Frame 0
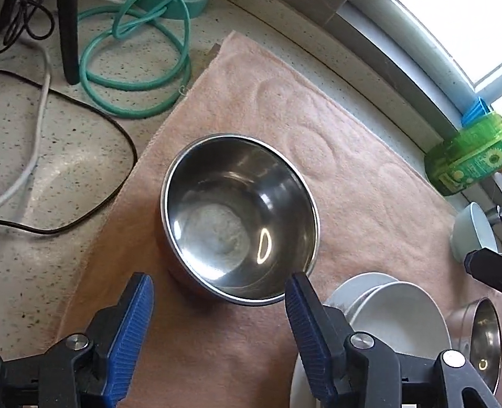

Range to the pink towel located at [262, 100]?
~325mm
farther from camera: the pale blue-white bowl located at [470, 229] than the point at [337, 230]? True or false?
True
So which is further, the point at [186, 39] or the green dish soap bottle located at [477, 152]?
The green dish soap bottle located at [477, 152]
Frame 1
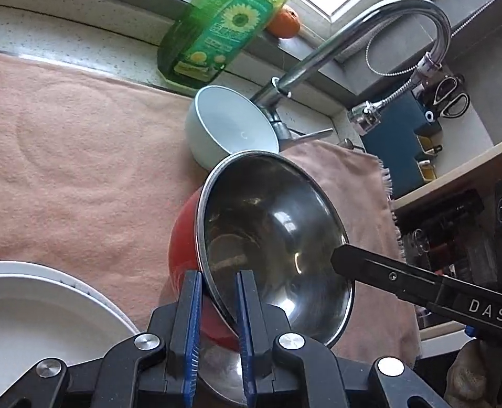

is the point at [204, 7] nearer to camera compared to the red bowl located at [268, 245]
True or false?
False
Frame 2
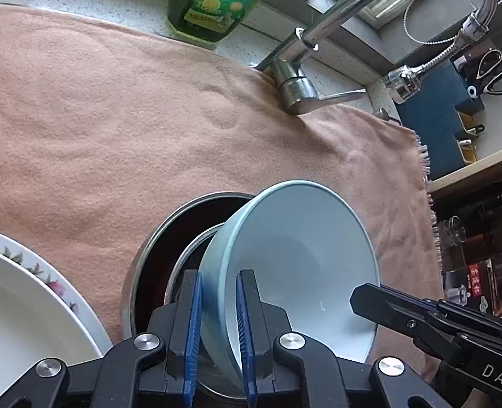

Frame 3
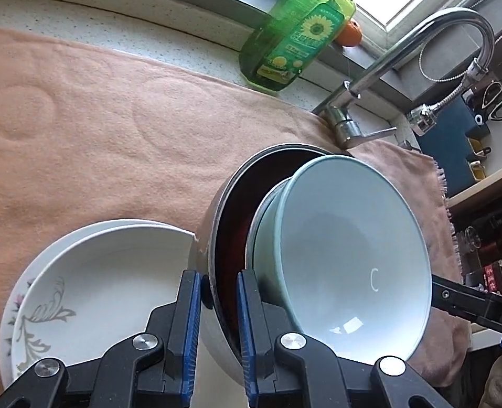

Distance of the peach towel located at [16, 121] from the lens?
~221mm
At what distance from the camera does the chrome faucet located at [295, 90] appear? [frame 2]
~353mm
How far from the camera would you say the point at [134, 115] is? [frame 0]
~275mm
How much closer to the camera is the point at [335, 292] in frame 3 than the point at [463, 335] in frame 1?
342mm
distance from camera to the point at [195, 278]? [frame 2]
~115mm
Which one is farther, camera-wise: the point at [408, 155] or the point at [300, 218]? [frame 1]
The point at [408, 155]
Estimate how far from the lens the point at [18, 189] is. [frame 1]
~209mm
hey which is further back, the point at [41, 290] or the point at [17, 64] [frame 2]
The point at [17, 64]
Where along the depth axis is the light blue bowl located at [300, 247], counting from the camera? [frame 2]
~180mm
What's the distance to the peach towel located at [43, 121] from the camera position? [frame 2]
~198mm
